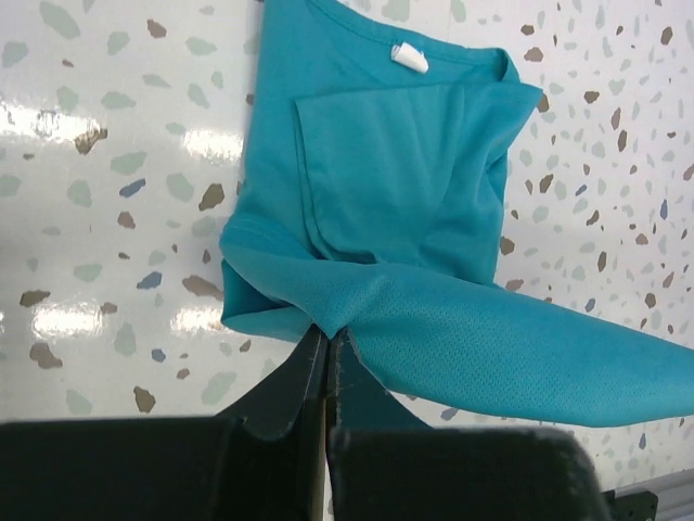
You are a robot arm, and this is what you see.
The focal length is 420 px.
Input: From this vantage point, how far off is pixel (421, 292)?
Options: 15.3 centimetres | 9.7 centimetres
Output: 15.3 centimetres
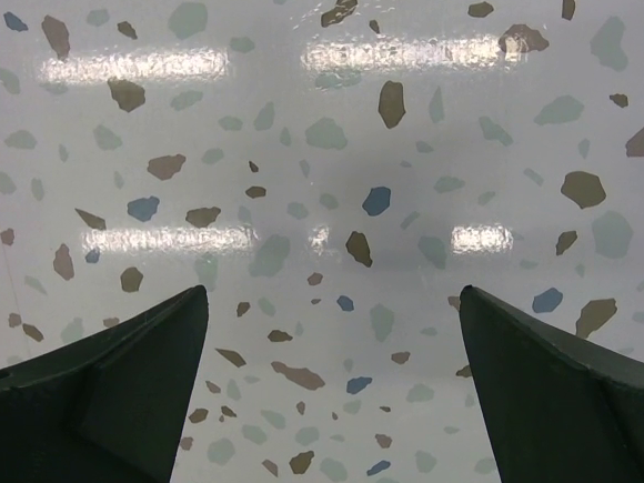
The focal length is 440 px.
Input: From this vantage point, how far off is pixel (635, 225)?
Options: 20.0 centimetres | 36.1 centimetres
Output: 20.0 centimetres
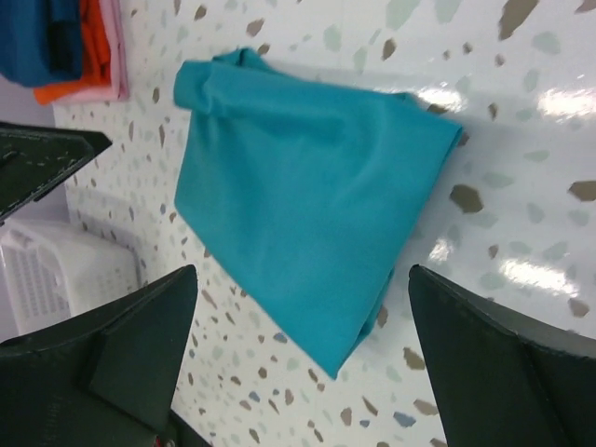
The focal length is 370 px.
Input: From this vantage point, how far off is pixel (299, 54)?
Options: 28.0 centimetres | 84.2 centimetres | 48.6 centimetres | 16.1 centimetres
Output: 28.0 centimetres
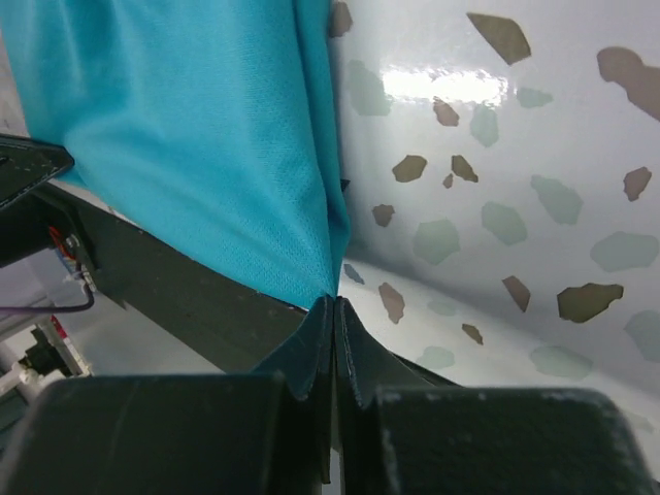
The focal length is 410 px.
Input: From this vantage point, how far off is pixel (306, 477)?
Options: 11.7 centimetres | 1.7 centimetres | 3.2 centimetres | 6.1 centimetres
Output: 6.1 centimetres
